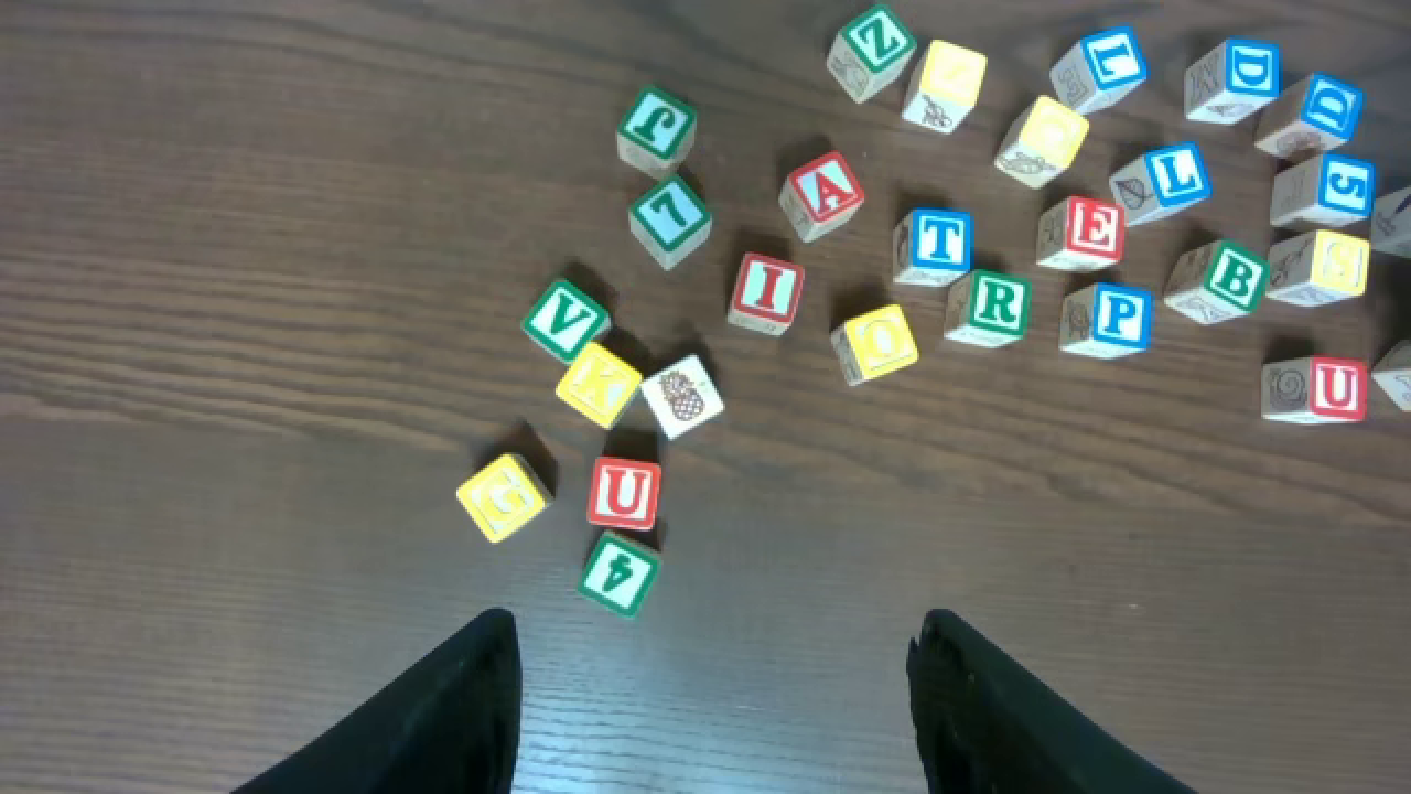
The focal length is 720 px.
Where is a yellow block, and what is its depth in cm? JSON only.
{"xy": [600, 382], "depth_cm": 33.3}
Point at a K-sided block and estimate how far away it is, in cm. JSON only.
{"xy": [1231, 78], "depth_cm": 37.3}
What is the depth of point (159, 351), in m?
0.348
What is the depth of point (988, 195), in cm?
38.9
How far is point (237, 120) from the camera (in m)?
0.362
